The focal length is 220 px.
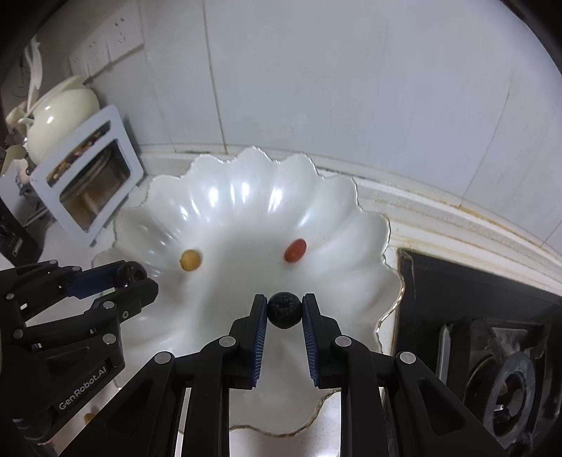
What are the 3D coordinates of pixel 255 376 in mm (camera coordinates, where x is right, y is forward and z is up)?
(-10, 64, -47)

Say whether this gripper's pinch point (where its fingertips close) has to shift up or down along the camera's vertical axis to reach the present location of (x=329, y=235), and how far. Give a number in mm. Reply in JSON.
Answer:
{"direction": "up", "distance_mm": 43}

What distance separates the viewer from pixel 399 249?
9.49 inches

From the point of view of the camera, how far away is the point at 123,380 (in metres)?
0.102

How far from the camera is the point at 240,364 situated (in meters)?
0.065

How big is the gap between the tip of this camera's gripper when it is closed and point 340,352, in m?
0.065

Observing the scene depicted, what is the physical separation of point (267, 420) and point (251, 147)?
0.270 meters

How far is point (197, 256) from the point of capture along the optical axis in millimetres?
215

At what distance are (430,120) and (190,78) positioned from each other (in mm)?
287

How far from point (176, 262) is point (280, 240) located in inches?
4.80

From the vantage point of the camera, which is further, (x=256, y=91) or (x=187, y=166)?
(x=187, y=166)

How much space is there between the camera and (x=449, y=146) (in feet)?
0.570

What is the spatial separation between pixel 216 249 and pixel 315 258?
112 millimetres

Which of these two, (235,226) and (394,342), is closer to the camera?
(394,342)

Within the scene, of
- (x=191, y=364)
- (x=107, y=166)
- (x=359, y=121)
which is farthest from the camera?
(x=107, y=166)

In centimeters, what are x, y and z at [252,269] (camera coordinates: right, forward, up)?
(-3.4, 22.5, -3.0)

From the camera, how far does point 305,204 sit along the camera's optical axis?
24.5 centimetres

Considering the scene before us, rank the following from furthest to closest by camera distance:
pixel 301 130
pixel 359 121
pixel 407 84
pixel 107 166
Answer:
pixel 107 166, pixel 301 130, pixel 359 121, pixel 407 84

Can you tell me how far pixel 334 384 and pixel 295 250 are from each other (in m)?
0.166

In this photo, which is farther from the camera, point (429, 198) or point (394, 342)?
point (429, 198)

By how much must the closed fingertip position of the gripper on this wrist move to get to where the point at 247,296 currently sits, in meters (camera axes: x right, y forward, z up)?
(-0.037, 0.079, -0.018)

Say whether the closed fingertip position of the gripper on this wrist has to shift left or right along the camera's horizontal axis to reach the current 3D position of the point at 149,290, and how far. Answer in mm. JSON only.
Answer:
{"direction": "left", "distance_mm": 95}

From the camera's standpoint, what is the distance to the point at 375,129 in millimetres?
200

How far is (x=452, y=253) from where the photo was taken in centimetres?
23.6

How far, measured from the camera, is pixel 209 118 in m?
0.248

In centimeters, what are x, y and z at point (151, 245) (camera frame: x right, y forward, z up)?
(-15.1, 21.5, -0.4)

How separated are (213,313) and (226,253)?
0.070 meters
